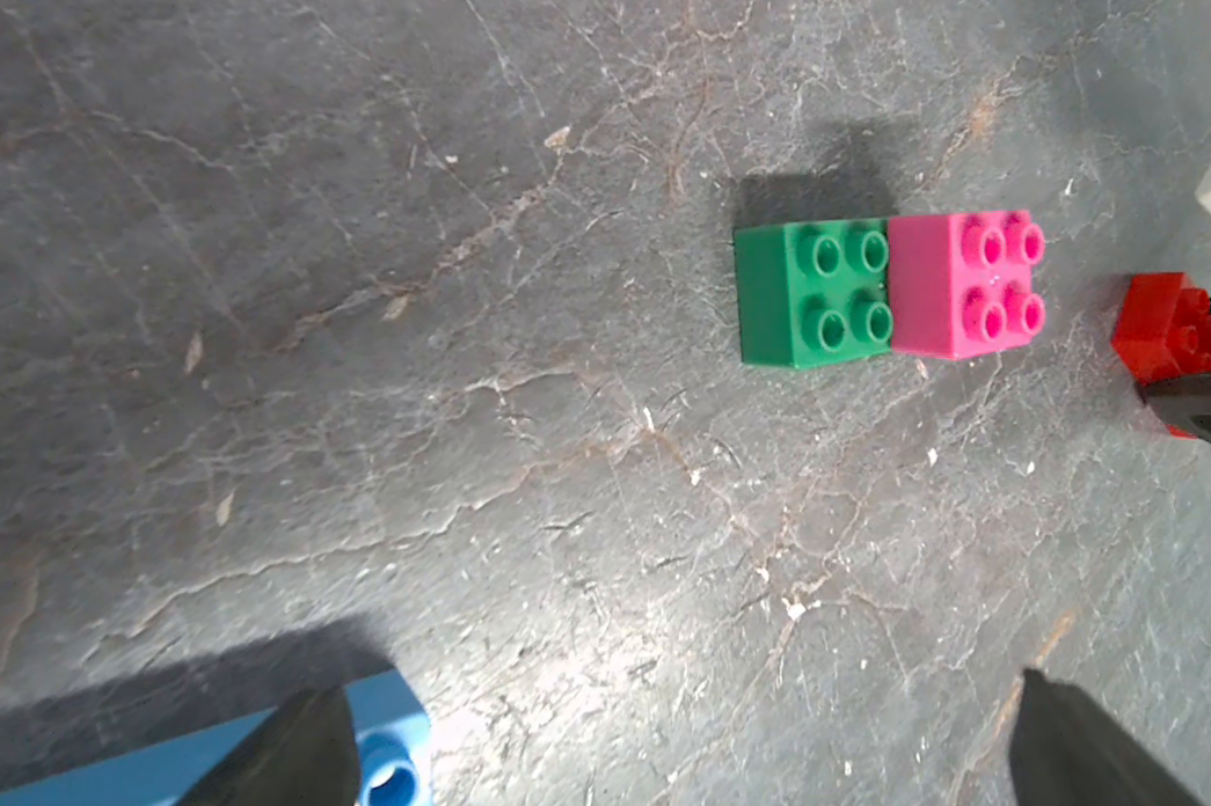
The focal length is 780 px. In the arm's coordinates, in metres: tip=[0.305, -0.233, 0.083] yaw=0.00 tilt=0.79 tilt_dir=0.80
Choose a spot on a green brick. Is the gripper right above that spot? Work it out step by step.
Green brick: pixel (810, 295)
Going straight down, the gripper lands at: (465, 600)
Error right in the picture ≈ 0.073 m
Error up in the picture ≈ 0.058 m
Picture right, in the arm's axes = (cos(yaw), sin(yaw)) = (cos(0.00), sin(0.00)) = (1.000, 0.000)
Picture up, in the arm's axes = (-sin(yaw), cos(yaw)) = (0.000, 1.000)
Move = error right × picture right + error up × picture up = 0.073 × (1.000, 0.000) + 0.058 × (0.000, 1.000) = (0.073, 0.058) m
Target = tip + move = (0.305, -0.233) + (0.073, 0.058) = (0.378, -0.175) m
Length of the move = √(0.073² + 0.058²) = 0.093 m
Lined up (within 0.02 m)? 0.093 ≥ 0.02, so no
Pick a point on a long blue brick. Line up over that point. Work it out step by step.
Long blue brick: pixel (389, 801)
Going straight down, the gripper lands at: (465, 600)
Error right in the picture ≈ -0.020 m
Error up in the picture ≈ -0.021 m
Picture right, in the arm's axes = (cos(yaw), sin(yaw)) = (cos(0.00), sin(0.00)) = (1.000, 0.000)
Picture up, in the arm's axes = (-sin(yaw), cos(yaw)) = (0.000, 1.000)
Move = error right × picture right + error up × picture up = -0.020 × (1.000, 0.000) + (-0.021) × (0.000, 1.000) = (-0.020, -0.021) m
Target = tip + move = (0.305, -0.233) + (-0.020, -0.021) = (0.285, -0.254) m
Length of the move = √((-0.020)² + (-0.021)²) = 0.029 m
Lined up to begin with (within 0.02 m)? 0.029 ≥ 0.02, so no
